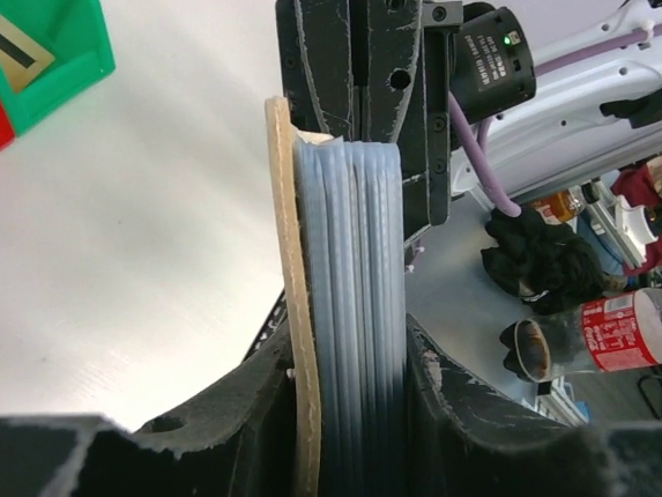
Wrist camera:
true distance the spot at pixel column 401, row 442 to the spot at pixel column 431, row 370 ... 0.018 metres
how much farther the spot at pixel column 43, row 164 is than the spot at pixel column 611, row 80 ... 0.083 metres
sensor-to-spot at pixel column 415, row 204 distance ... 0.217 metres
the spot at pixel column 101, row 214 camera distance ... 0.452 metres
the spot at pixel column 611, row 80 to the spot at pixel column 43, row 164 straight line ... 0.455 metres
distance from camera to the spot at pixel column 431, row 370 ... 0.096 metres
